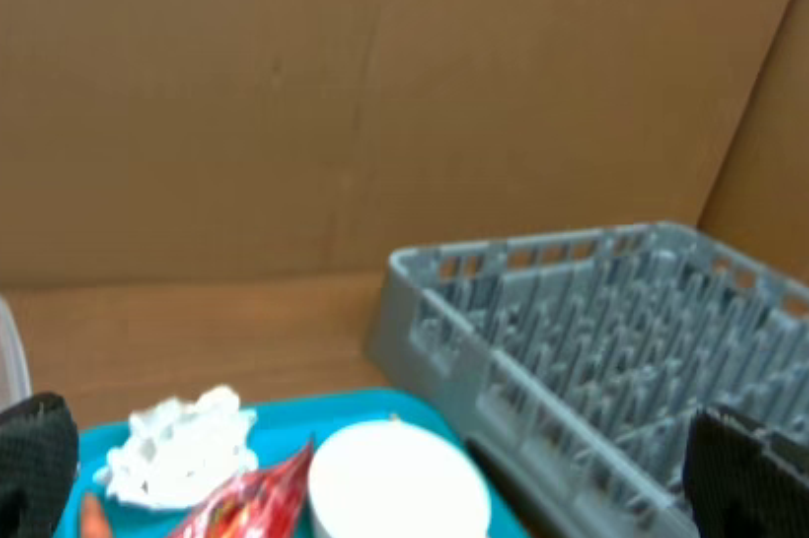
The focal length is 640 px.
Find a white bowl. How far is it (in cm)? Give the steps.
Location: (401, 499)
Opposite edges: (308, 487), (486, 487)
Span in pixels = 486 − 308 = 178 px
True span ≈ 12.1 cm
Distance = focal length × true span / span in pixels = 640 × 12.1 / 178 = 43.5 cm
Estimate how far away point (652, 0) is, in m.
0.809
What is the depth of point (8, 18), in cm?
52.8
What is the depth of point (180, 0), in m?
0.578
